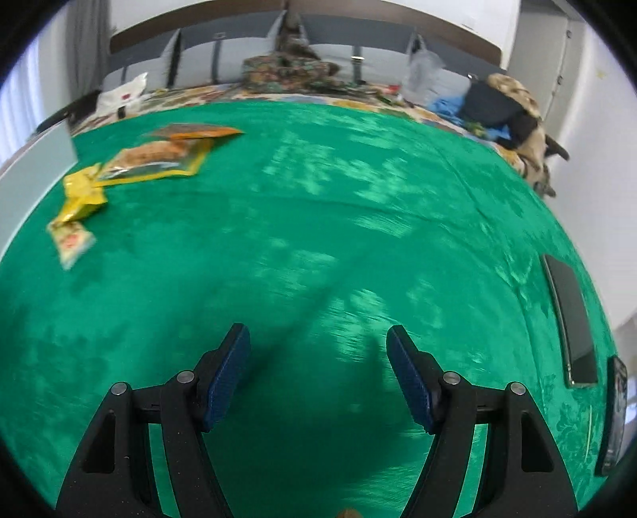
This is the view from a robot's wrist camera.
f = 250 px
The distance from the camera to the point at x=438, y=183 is 10.1 inches.
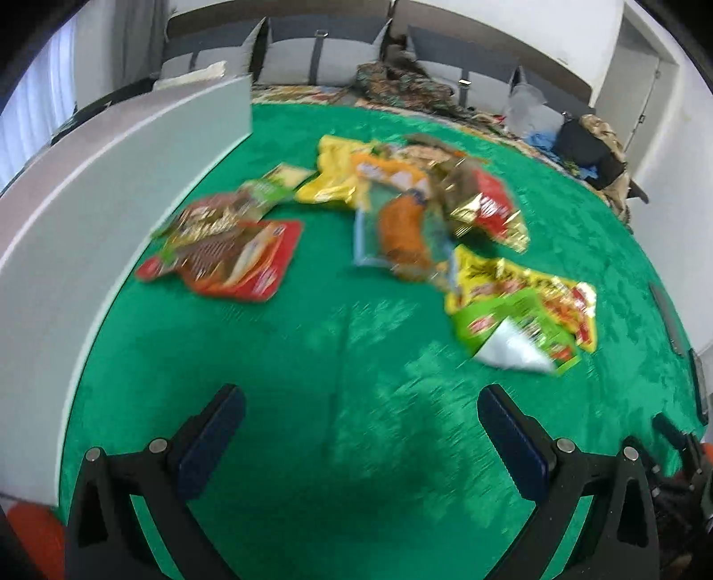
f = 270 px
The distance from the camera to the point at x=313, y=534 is 3.7 inches.
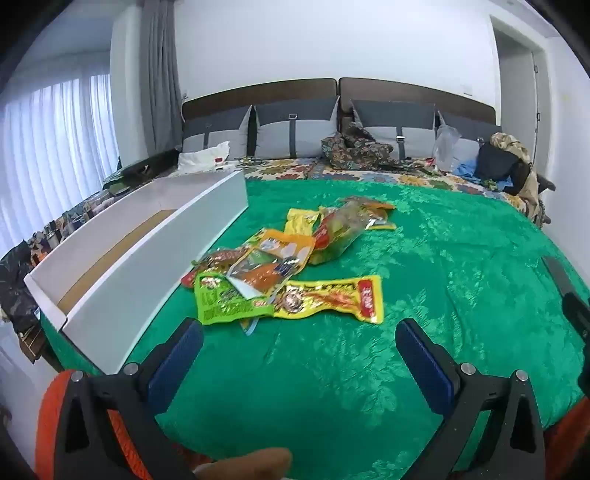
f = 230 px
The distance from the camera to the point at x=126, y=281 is 8.2 inches.
